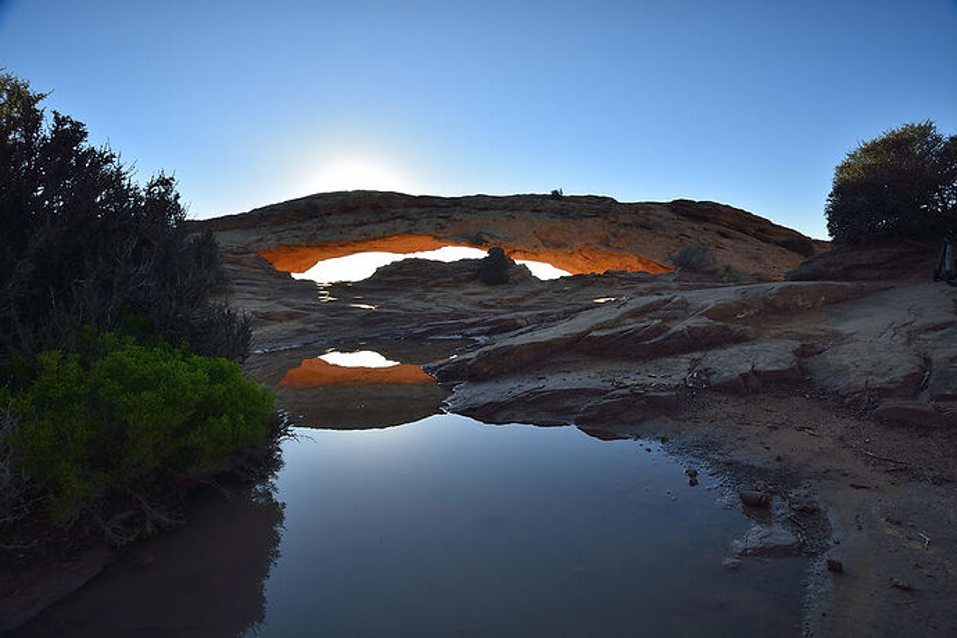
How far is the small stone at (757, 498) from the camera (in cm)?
484.8
